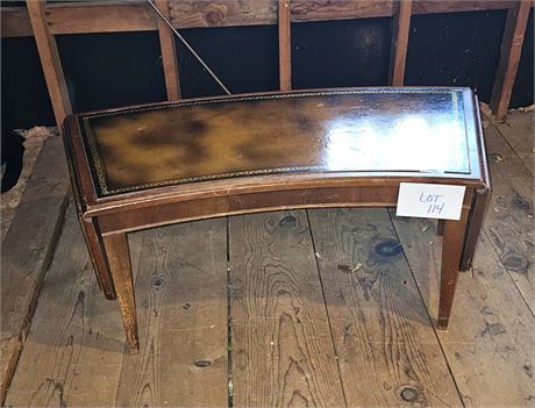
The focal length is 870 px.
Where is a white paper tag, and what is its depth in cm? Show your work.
Pixel: (430, 200)
Opposite edges: (398, 199), (462, 202)
Apparent size = √((462 − 398)² + (202 − 199)²) = 64 px
Actual size ≈ 12.4 cm
Distance = focal length × actual size / apparent size = 870 × 12.4 / 64 = 168.6 cm
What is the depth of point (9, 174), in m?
2.344
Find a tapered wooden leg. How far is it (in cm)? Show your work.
Pixel: (123, 285)
Opposite edges: (114, 234), (135, 352)
Apparent size = √((135 − 114)² + (352 − 234)²) = 120 px
Actual size ≈ 23.6 cm
Distance = focal length × actual size / apparent size = 870 × 23.6 / 120 = 171.1 cm
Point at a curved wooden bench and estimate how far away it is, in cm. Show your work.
Pixel: (270, 165)
Opposite edges: (75, 183), (483, 148)
Apparent size = √((483 − 75)² + (183 − 148)²) = 409 px
Actual size ≈ 83.2 cm
Distance = focal length × actual size / apparent size = 870 × 83.2 / 409 = 177.0 cm
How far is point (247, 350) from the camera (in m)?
1.821
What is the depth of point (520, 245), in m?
2.064
